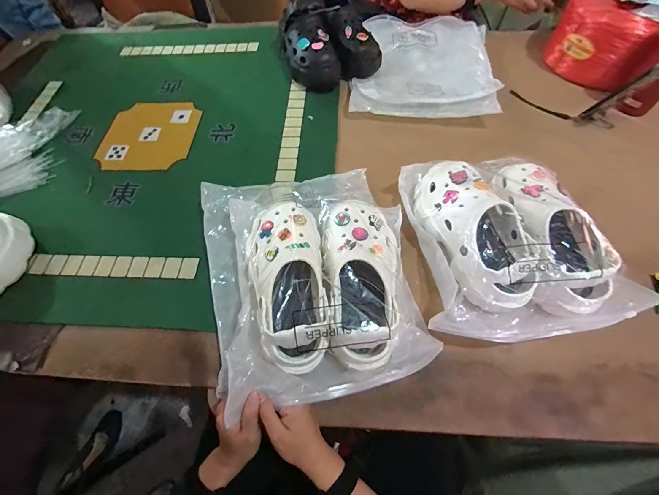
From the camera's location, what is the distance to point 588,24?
632mm

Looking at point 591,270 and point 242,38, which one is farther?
point 242,38

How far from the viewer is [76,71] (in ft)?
2.711

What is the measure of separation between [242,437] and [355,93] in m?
0.671

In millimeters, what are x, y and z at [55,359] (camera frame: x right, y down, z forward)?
(-414, 168, 455)

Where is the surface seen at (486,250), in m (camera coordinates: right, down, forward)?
(0.210, 0.004, 0.402)

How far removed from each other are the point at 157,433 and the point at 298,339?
0.923 metres

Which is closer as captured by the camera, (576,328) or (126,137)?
(576,328)

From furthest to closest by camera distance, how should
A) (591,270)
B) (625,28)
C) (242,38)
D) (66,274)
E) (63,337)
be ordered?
(242,38) > (625,28) > (66,274) > (63,337) > (591,270)

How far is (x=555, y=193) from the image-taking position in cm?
45.9

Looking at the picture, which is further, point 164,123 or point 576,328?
point 164,123

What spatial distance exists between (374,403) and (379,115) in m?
0.570

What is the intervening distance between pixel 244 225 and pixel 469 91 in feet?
1.854

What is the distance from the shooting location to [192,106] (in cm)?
71.4

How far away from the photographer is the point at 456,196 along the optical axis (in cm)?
48.4

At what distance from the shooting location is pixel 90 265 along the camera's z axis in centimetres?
52.8

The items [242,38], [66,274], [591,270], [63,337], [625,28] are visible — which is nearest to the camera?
[591,270]

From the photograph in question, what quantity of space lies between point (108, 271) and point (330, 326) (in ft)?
1.360

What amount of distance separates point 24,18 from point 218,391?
4.352ft

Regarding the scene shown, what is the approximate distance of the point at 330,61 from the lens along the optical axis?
67.3 cm

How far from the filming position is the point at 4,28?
869 mm

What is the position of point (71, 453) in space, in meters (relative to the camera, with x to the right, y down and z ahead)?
(-0.769, 0.614, 0.901)

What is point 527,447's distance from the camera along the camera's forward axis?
0.590 meters
